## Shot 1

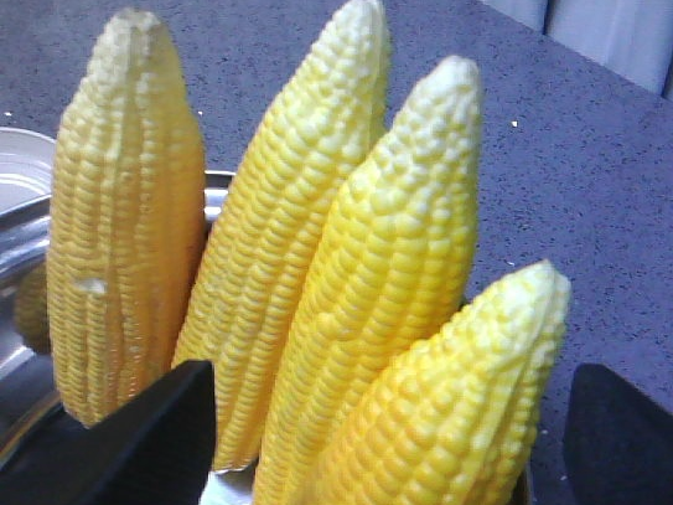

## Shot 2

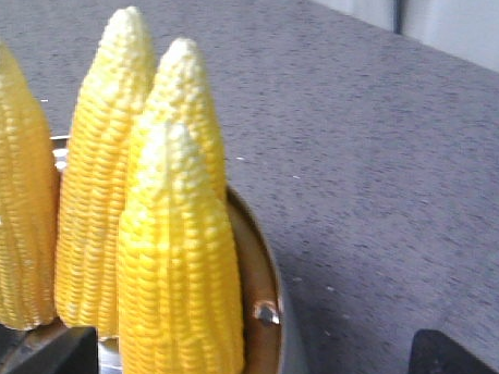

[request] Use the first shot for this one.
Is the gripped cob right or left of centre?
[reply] left
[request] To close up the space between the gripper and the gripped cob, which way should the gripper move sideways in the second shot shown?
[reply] left
